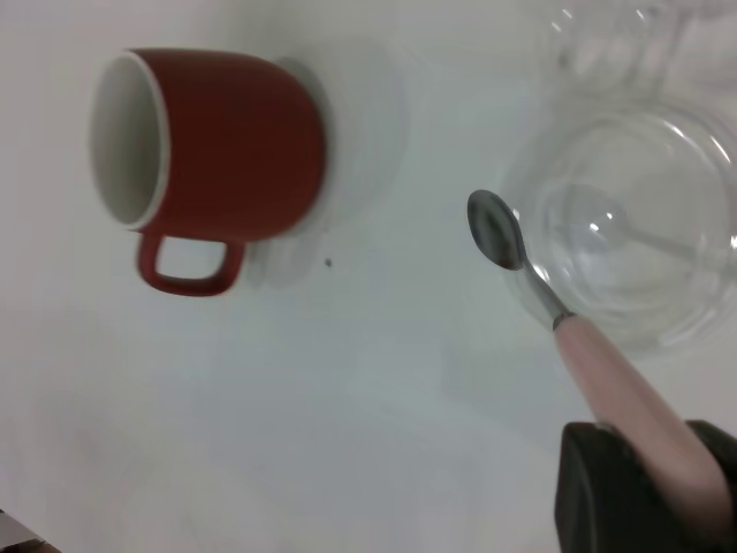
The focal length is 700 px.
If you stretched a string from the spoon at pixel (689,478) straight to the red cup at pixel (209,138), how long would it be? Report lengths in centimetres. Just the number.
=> 23.4
